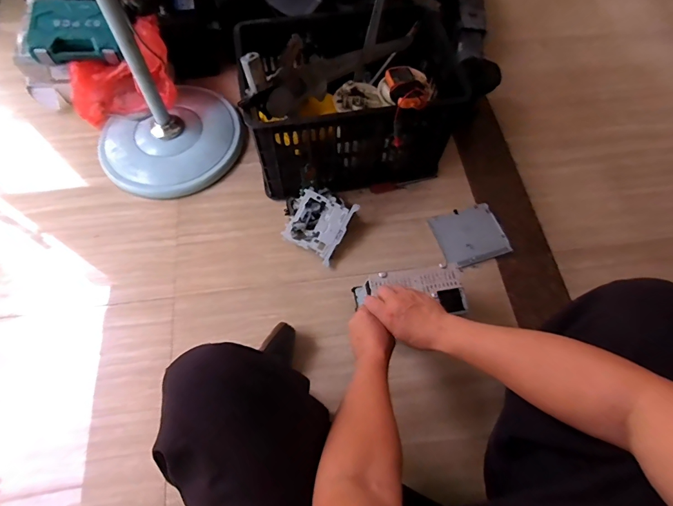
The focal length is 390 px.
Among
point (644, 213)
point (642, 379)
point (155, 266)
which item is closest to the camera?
point (642, 379)

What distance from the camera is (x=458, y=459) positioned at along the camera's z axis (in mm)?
803

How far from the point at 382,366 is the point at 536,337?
20.5cm

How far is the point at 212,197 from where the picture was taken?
106.0 centimetres

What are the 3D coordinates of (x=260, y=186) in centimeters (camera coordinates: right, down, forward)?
(-20.8, -18.3, 106.5)

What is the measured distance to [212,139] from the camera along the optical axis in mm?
1092

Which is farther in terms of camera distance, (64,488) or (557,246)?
(557,246)

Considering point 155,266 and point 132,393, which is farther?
point 155,266

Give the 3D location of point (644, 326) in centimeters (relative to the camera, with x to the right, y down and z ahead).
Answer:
(37.0, 8.9, 46.6)

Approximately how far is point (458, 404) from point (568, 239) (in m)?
0.57

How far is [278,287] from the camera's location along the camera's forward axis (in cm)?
94.6

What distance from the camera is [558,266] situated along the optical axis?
99.5 cm

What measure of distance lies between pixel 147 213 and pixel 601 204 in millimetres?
1249

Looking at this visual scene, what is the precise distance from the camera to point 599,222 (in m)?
1.08

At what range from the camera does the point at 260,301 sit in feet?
3.01

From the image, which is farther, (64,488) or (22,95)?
(22,95)

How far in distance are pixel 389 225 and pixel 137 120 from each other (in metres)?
0.79

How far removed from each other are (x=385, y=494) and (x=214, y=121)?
1.04 meters

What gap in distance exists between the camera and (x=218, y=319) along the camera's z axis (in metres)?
0.90

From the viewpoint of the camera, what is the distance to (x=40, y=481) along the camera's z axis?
30.72 inches

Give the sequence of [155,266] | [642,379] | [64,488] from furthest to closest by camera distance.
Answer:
[155,266] > [64,488] > [642,379]

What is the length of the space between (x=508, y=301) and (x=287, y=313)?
540 millimetres

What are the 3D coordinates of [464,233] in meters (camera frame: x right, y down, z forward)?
(0.342, -0.053, 1.038)
